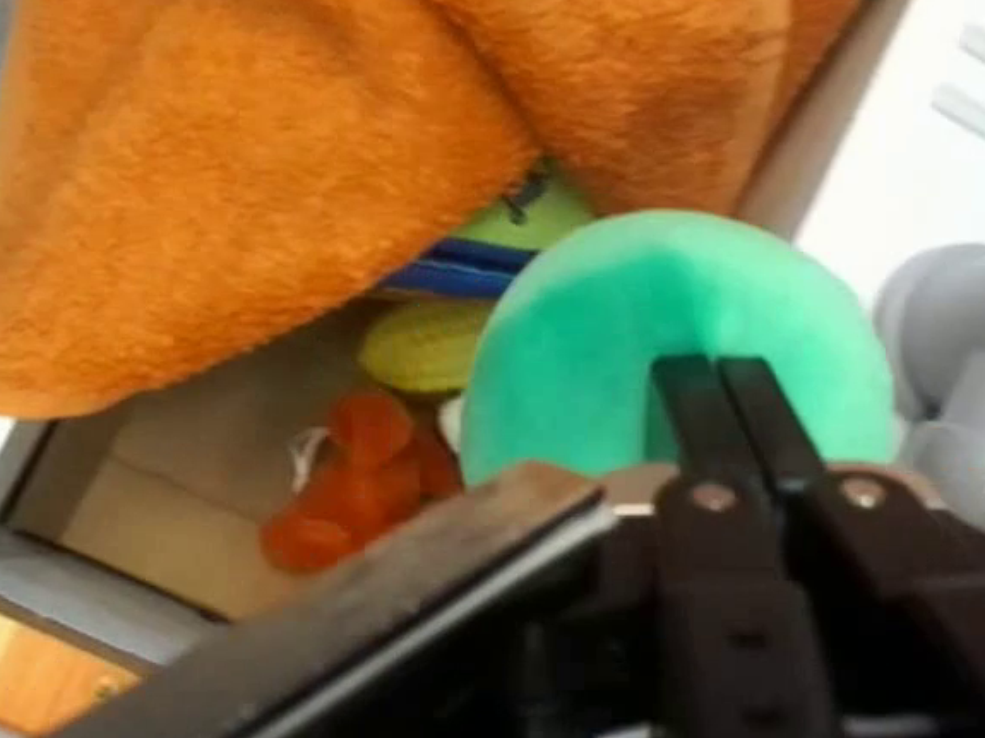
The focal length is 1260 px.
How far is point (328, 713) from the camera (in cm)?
9.4
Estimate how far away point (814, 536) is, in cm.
12.5
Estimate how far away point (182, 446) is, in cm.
35.1
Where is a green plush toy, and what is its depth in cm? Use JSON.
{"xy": [662, 283], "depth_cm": 17.1}
